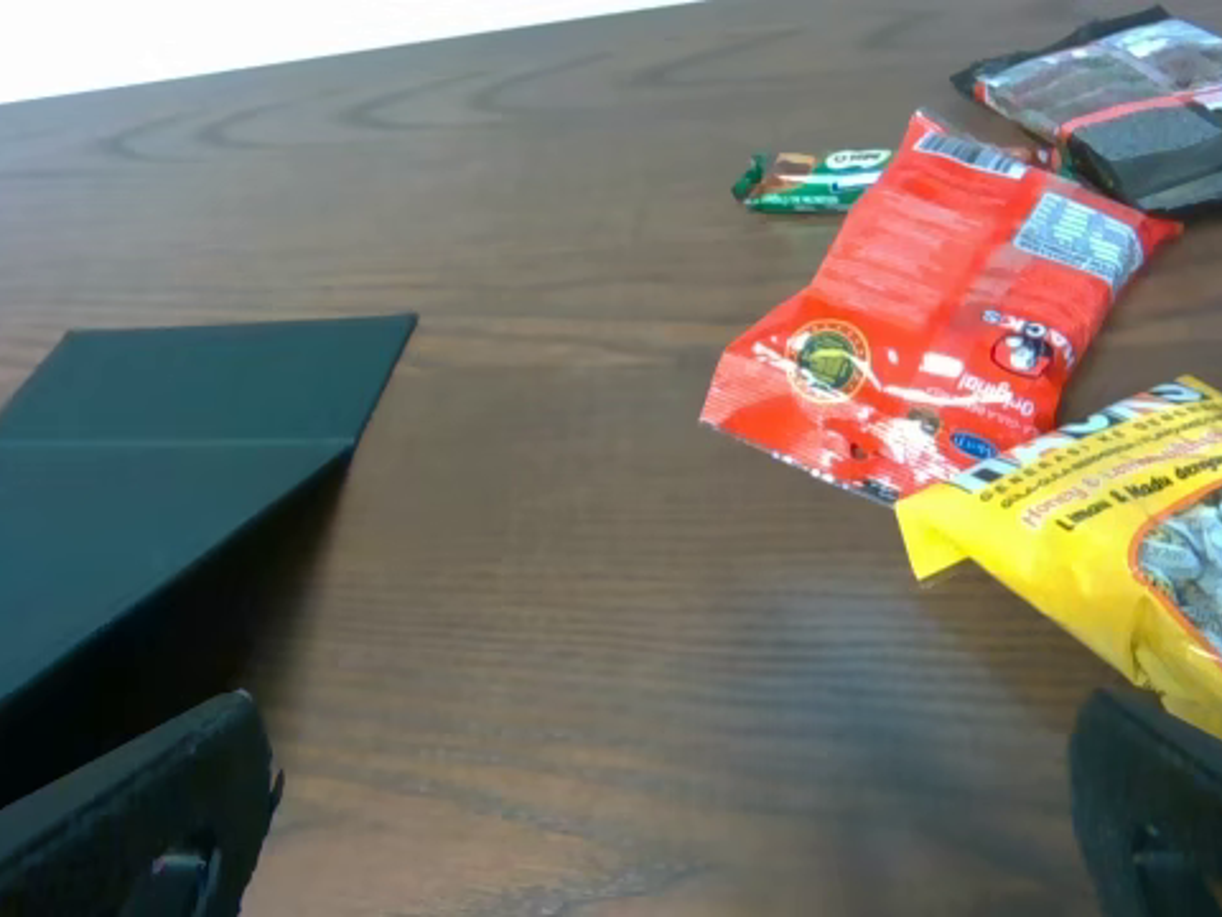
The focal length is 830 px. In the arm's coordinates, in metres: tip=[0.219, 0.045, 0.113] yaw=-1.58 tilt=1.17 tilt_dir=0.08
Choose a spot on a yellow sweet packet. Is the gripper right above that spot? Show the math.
Yellow sweet packet: pixel (1220, 556)
Where the gripper would land: below the picture
Error right in the picture ≈ 0.114 m
Error up in the picture ≈ 0.073 m
Picture right, in the arm's axes = (cos(yaw), sin(yaw)) = (cos(-1.58), sin(-1.58)) = (-0.009, -1.000)
Picture up, in the arm's axes = (-sin(yaw), cos(yaw)) = (1.000, -0.009)
Move = error right * picture right + error up * picture up = 0.114 * (-0.009, -1.000) + 0.073 * (1.000, -0.009) = (0.072, -0.115) m
New position = tip + move = (0.219, 0.045) + (0.072, -0.115) = (0.291, -0.070) m
Distance to move = sqrt(0.072^2 + (-0.115)^2) = 0.136 m
Lined up (within 0.02 m)? 0.136 >= 0.02, so no
